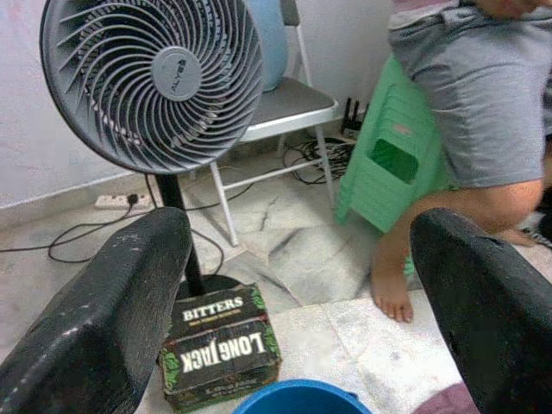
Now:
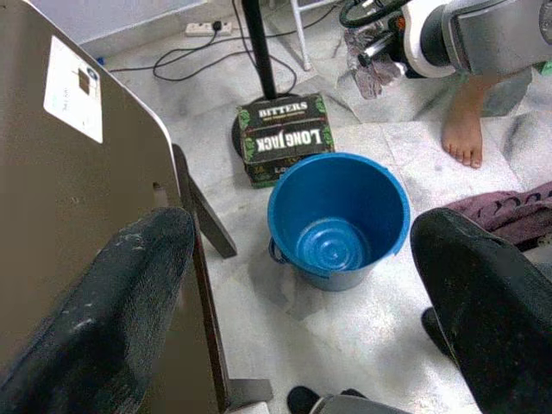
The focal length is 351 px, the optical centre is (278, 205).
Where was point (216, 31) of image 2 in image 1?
[131, 204]
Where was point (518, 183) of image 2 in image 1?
hidden
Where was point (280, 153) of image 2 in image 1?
[214, 371]
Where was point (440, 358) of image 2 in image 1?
out of view
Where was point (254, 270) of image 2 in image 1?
out of view
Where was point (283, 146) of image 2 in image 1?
[217, 361]
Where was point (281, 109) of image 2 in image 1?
[211, 308]
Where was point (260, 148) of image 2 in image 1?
[187, 368]
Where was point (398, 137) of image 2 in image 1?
[345, 320]
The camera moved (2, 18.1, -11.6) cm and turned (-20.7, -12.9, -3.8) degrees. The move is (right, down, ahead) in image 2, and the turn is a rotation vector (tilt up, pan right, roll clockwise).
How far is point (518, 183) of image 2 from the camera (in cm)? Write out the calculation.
In image 1: hidden, so can't triangulate
Depth ≈ 90.1 cm
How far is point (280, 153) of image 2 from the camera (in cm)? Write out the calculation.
In image 1: (214, 371)
Lens distortion: small
Without the rotation = (214, 371) rotated by (20.7, 12.9, 3.8) degrees = (291, 230)
Disparity in y = 230 - 153 = 77 px
Pixels from centre = 230 - 205 = 25 px
Depth = (focal length * move down - pixels from centre * move ahead) / disparity = (351 * 18.1 - 25 * (-11.6)) / 77 = (6353.1 - (-290)) / 77 = 6643.1 / 77 = 86.3 cm
